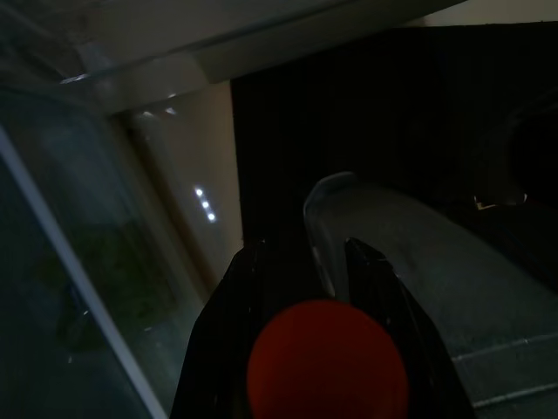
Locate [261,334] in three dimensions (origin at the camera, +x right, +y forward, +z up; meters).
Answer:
(-0.004, 0.068, -0.024)

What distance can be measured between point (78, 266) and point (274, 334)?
28.0cm

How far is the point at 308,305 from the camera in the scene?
70 millimetres

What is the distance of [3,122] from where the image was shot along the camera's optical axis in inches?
10.47

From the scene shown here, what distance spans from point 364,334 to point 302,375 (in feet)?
0.046

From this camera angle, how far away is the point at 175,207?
558 millimetres

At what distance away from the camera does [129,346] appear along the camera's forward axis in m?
0.309

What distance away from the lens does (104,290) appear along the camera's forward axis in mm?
309

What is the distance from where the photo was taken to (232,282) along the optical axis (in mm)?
84

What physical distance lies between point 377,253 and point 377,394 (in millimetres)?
42

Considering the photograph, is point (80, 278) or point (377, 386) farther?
point (80, 278)

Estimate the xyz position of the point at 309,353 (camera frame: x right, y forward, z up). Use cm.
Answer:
(0.5, 6.3, -2.6)

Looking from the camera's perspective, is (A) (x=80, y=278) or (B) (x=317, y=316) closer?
(B) (x=317, y=316)

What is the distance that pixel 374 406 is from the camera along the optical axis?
2.47 inches

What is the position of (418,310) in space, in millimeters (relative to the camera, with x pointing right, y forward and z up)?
(30, 77, -22)

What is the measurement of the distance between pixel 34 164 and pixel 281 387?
31.1 cm

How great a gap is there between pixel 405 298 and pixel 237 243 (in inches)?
19.23

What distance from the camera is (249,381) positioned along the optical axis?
6.4cm

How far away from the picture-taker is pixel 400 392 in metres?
0.061
